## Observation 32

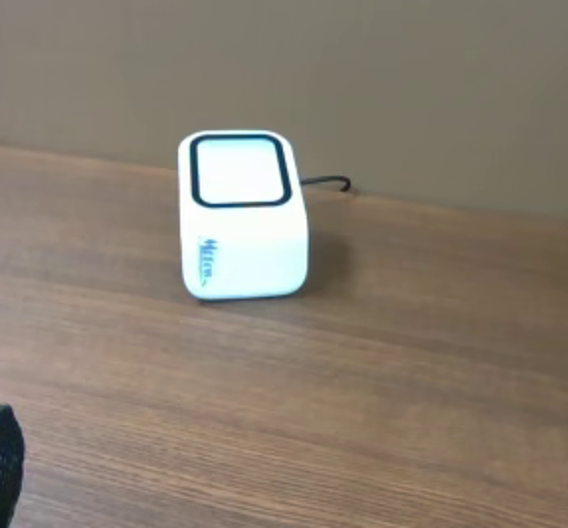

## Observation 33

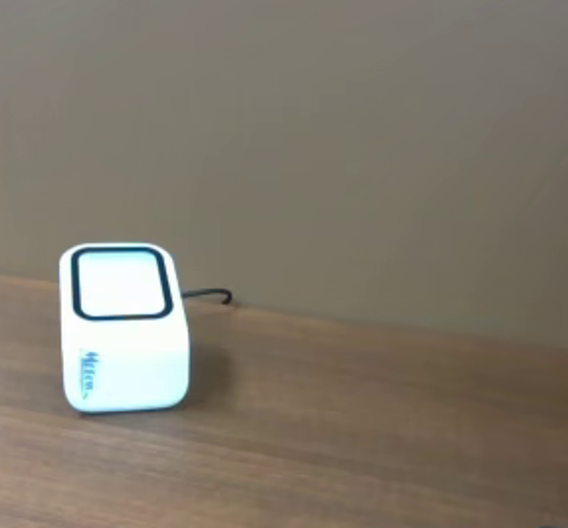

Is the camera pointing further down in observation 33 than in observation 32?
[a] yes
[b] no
[b]
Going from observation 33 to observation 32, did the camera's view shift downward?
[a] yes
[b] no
[a]
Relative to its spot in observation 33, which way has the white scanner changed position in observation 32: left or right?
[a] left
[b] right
[b]
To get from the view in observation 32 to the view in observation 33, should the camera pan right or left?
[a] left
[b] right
[b]
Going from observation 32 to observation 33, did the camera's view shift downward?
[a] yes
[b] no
[b]
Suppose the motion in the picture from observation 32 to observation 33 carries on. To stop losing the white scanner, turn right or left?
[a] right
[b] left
[b]
